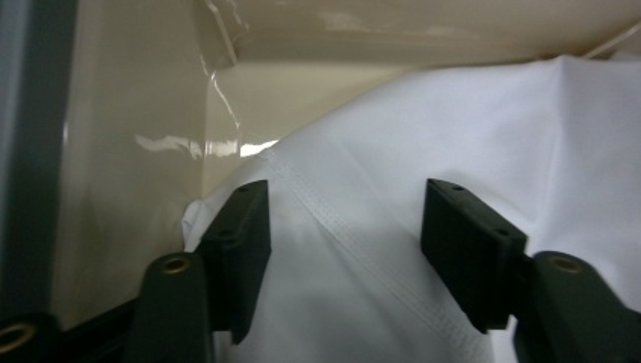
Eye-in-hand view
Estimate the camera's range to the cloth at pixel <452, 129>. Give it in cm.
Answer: Depth: 11.8cm.
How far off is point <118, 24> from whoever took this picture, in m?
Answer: It's about 0.076m away.
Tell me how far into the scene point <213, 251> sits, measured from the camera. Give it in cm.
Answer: 6.7cm.
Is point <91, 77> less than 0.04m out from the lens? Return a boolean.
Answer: False
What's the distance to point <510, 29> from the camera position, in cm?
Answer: Maybe 13.5cm.
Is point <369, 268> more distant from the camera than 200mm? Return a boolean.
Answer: False
